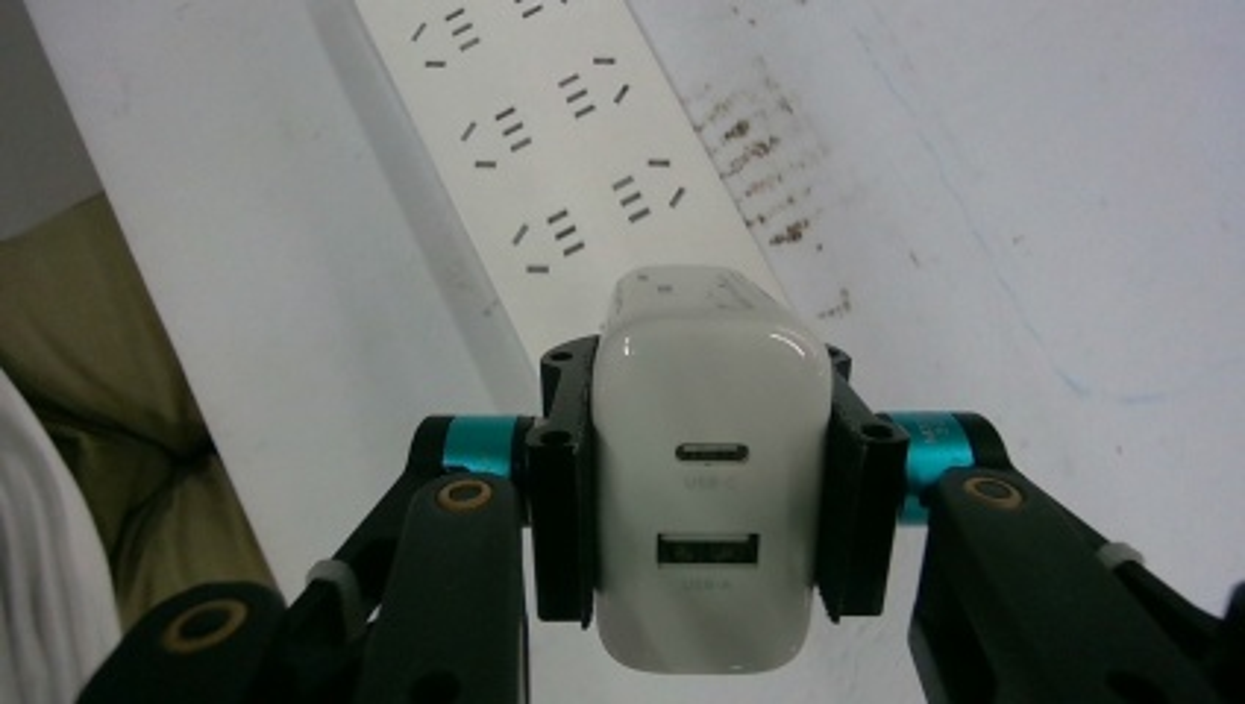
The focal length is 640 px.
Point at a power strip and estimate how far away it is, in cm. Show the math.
Position in the image: (576, 171)
Edge pixels: (455, 207), (673, 98)
Apparent span = √((673 - 455)² + (207 - 98)²) = 244 px
Physical span ≈ 8.5 cm
Distance = focal length × physical span / apparent span = 640 × 8.5 / 244 = 22.3 cm
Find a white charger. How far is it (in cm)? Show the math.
Position in the image: (712, 371)
Edge pixels: (600, 470), (820, 470)
Apparent span = 820 - 600 = 220 px
Physical span ≈ 2.9 cm
Distance = focal length × physical span / apparent span = 640 × 2.9 / 220 = 8.4 cm
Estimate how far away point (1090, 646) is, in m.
0.05
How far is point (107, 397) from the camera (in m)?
0.41
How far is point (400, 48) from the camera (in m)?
0.23
